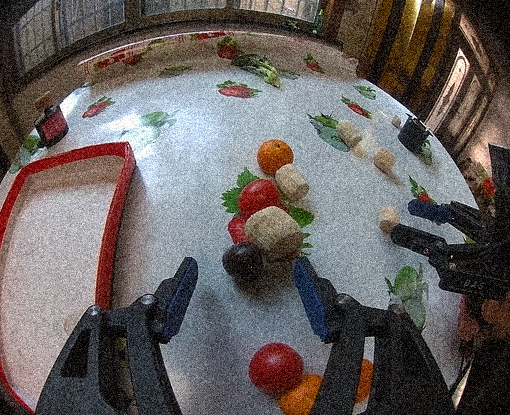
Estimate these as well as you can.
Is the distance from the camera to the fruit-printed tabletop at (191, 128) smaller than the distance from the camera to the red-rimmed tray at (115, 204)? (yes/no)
No
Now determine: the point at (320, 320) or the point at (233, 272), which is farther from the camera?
The point at (233, 272)
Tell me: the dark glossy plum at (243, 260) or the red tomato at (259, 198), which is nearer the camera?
The dark glossy plum
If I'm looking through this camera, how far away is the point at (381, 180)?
About 214 millimetres
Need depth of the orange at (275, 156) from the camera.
About 172 millimetres
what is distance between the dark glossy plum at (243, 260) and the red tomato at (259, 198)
About 50 millimetres
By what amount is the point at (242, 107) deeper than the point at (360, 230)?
About 97 millimetres
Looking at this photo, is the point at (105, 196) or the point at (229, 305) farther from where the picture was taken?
The point at (105, 196)
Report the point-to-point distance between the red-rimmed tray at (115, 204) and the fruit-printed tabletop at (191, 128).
About 142 millimetres
